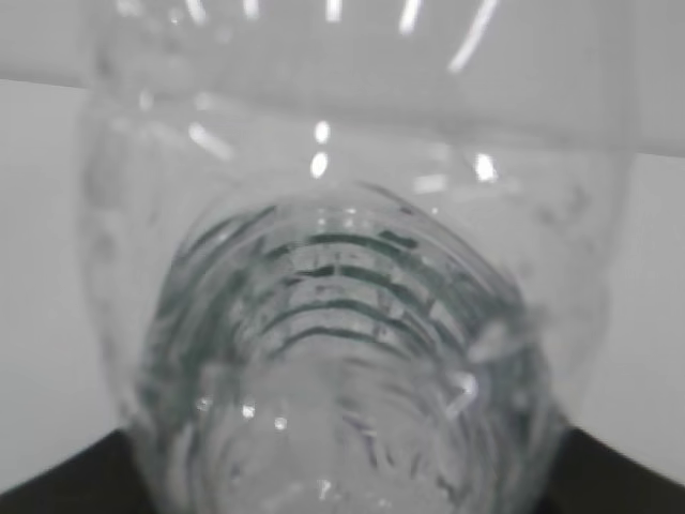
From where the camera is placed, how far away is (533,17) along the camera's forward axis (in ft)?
1.25

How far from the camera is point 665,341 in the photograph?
26.9 centimetres

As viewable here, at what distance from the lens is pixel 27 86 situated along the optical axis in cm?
51.1

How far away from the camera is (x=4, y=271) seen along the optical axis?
30.3 cm

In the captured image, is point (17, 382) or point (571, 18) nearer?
point (17, 382)

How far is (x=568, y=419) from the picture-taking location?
22.9 centimetres

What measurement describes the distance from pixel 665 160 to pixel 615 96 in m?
0.06

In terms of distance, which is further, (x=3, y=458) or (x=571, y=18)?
(x=571, y=18)

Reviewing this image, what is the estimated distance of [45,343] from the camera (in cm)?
26.2

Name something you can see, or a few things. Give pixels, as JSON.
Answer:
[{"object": "ribbed bottle", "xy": [343, 322]}]

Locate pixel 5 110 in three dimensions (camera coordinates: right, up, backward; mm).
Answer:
(-301, 113, -470)

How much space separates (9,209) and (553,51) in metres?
0.40

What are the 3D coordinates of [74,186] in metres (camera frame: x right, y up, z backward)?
(-0.192, 0.036, -0.375)

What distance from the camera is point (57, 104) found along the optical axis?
0.48 meters

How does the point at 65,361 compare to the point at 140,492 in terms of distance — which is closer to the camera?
the point at 140,492

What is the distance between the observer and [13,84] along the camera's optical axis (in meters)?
0.52

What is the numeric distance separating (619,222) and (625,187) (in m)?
0.05

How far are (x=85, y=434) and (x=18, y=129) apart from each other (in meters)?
0.32
